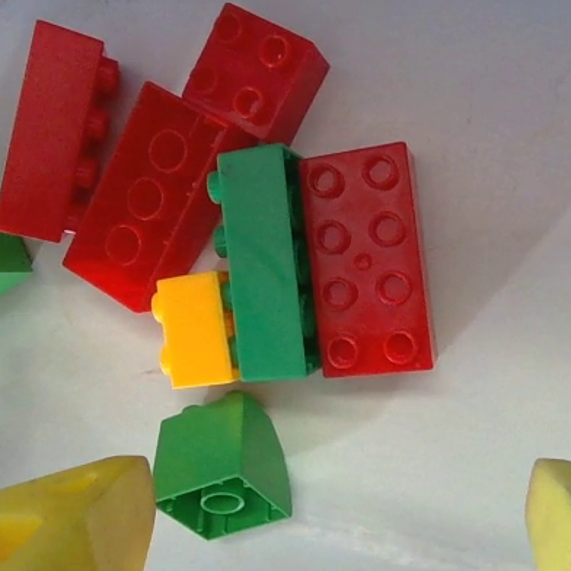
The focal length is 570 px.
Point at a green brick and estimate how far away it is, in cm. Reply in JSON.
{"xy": [254, 182], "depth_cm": 15.5}
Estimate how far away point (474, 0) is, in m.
0.170
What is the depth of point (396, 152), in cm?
15.7
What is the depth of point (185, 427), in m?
0.173
